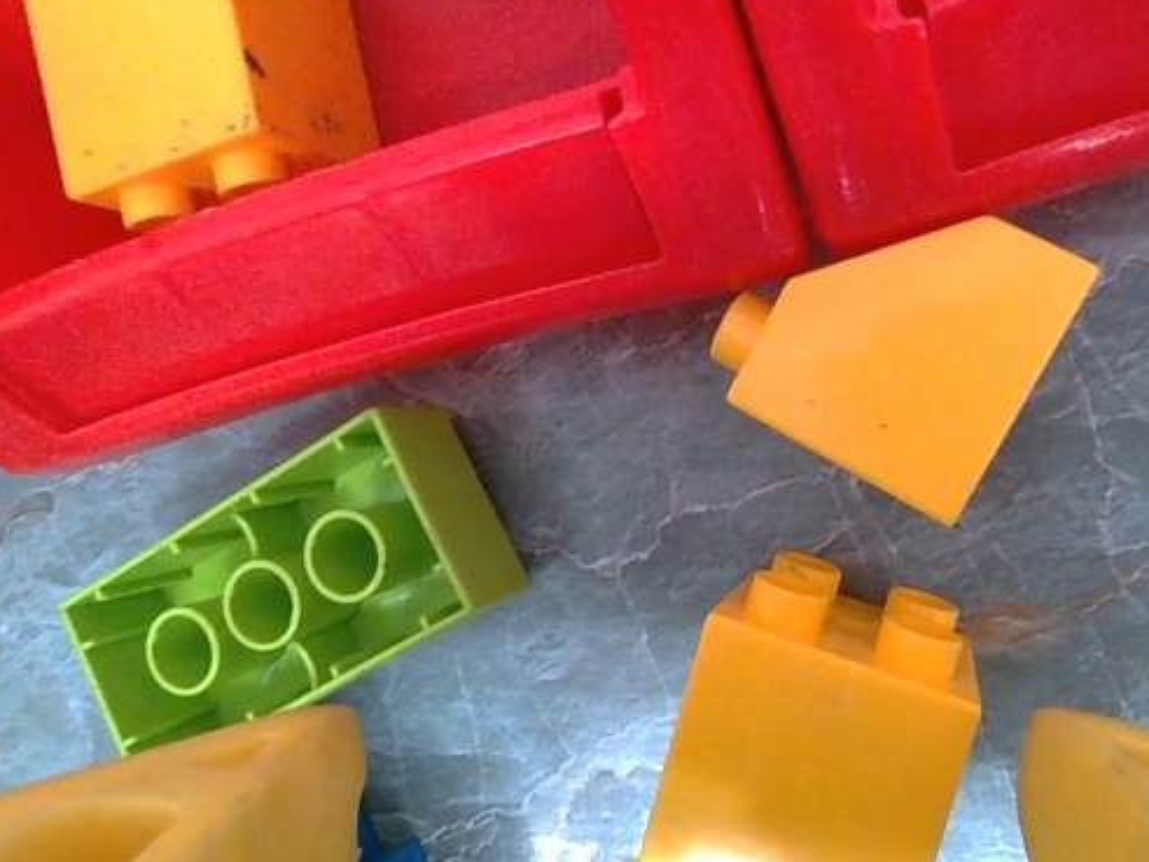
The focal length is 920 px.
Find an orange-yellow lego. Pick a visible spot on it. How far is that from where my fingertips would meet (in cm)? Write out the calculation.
Where the fingertips would meet: pixel (695, 754), depth ≈ 9.3 cm
Orange-yellow lego: pixel (830, 708), depth ≈ 10.1 cm
Ahead = object depth − fingertip depth = 10.1 − 9.3 = 0.8 cm
Right of the fingertips ≈ 1.5 cm
Down from the fingertips ≈ -0.2 cm
Straight-line distance = √(ahead² + right² + down²) = √(0.8² + 1.5² + (-0.2)²) = 1.7 cm
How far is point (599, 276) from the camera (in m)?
0.105
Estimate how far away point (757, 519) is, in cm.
13.5
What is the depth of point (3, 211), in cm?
12.5
